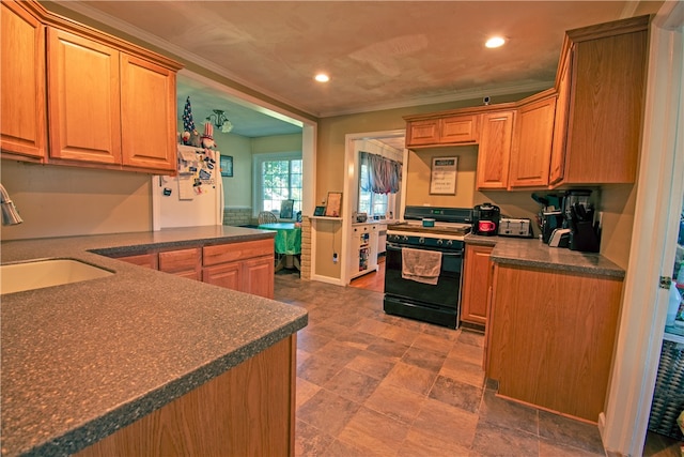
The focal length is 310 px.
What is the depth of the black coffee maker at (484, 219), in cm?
314.1
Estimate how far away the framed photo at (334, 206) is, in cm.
443.4
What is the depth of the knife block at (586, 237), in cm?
212.7
